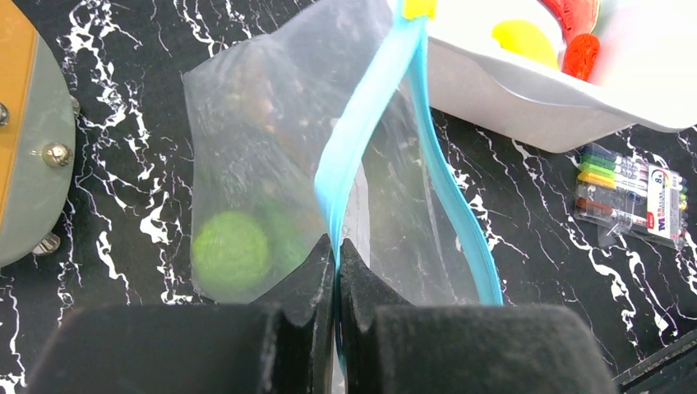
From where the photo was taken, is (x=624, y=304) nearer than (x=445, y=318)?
No

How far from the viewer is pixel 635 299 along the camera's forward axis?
1.373ft

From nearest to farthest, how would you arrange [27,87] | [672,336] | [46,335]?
[46,335] → [27,87] → [672,336]

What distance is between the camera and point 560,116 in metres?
0.363

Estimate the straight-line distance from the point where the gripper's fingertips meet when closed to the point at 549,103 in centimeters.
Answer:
29.3

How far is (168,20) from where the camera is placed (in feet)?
1.454

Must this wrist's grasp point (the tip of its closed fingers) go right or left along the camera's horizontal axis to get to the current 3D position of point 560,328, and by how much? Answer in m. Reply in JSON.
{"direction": "right", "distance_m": 0.022}

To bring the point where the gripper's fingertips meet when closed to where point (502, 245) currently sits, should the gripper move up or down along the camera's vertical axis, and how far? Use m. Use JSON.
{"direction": "down", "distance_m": 0.034}

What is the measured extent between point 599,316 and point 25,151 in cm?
60.4

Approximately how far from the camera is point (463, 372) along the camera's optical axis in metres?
0.030

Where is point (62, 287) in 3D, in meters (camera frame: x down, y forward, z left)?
(0.088, 0.352, 0.281)

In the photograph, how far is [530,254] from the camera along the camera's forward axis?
1.372ft

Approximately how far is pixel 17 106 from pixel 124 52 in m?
0.171

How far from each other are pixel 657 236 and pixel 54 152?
66.4cm

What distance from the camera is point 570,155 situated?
0.460 m

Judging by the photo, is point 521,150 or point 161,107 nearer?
point 161,107

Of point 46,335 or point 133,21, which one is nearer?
point 46,335

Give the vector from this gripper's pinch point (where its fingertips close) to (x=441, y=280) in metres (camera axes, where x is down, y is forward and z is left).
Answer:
(0.069, 0.240, -0.111)

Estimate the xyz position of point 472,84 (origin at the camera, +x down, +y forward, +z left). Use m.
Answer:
(-0.119, 0.363, -0.133)

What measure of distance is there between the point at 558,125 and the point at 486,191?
105 millimetres

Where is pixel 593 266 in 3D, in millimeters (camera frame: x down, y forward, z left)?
(80, 423, -302)

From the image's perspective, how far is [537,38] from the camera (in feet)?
1.434

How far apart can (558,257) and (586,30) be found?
31.7 centimetres

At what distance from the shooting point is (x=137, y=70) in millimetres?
421

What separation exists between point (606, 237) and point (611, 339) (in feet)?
0.385

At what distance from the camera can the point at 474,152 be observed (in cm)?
44.4

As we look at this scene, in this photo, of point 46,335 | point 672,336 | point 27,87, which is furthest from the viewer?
point 672,336
